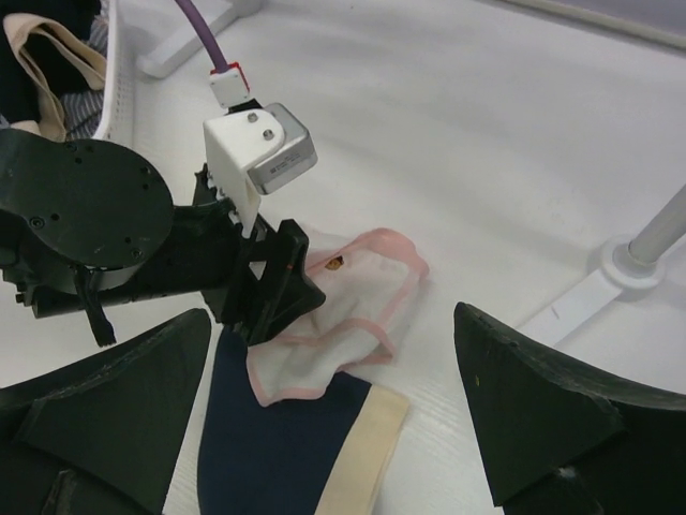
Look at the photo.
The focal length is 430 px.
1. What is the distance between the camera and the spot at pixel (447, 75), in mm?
About 525 millimeters.
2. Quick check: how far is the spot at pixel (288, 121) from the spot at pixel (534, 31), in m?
About 0.47 meters.
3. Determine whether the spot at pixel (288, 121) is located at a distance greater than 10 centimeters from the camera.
Yep.
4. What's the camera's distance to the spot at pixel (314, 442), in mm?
About 357 millimeters.
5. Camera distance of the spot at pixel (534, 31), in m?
About 0.54 meters.
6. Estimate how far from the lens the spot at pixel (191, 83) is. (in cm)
About 56 centimeters.
